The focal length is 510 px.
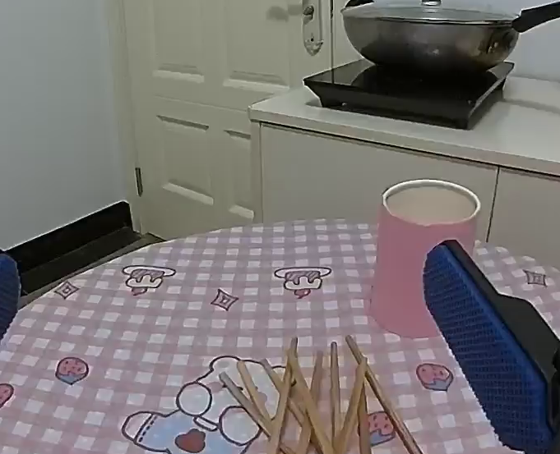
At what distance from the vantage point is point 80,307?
0.440 metres

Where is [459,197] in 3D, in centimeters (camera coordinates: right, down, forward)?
(14.9, -1.9, 40.5)

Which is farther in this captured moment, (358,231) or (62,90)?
(62,90)

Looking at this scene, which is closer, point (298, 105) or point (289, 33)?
point (298, 105)

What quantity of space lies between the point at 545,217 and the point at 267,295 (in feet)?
1.203

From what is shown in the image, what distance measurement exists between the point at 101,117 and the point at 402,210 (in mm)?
1564

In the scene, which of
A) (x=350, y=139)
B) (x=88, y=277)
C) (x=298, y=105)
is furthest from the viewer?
(x=298, y=105)

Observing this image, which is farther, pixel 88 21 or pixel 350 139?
pixel 88 21

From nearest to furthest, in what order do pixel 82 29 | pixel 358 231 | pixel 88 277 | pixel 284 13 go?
pixel 88 277 → pixel 358 231 → pixel 284 13 → pixel 82 29

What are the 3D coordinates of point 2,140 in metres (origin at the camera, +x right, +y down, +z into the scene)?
(-0.894, -0.247, 1.460)

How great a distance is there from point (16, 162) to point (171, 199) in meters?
0.565

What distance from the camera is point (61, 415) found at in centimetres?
32.4

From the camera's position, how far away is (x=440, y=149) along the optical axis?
2.066ft

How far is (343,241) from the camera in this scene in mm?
548

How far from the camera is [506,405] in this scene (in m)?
0.082

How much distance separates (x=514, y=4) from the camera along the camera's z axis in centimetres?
89.8

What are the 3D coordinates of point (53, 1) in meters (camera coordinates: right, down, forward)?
(-0.744, -0.722, 1.433)

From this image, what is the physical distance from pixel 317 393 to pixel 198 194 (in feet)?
4.581

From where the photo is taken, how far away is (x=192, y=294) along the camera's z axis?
0.468 metres

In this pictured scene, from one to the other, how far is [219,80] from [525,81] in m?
0.881

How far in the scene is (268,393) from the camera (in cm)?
35.8

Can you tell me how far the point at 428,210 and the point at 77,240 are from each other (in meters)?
1.648

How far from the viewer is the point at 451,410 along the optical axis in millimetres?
332
